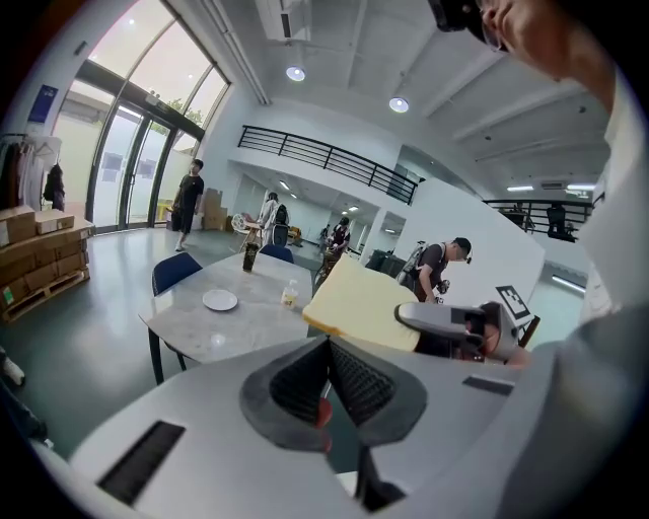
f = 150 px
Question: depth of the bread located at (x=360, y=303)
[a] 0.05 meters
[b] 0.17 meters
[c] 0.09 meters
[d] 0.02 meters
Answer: [b]

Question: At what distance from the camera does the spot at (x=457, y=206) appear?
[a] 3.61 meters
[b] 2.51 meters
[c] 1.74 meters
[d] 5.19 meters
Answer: [b]

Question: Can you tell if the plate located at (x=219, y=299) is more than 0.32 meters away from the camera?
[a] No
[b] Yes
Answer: [b]

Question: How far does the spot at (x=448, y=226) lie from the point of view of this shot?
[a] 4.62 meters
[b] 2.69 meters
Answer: [b]

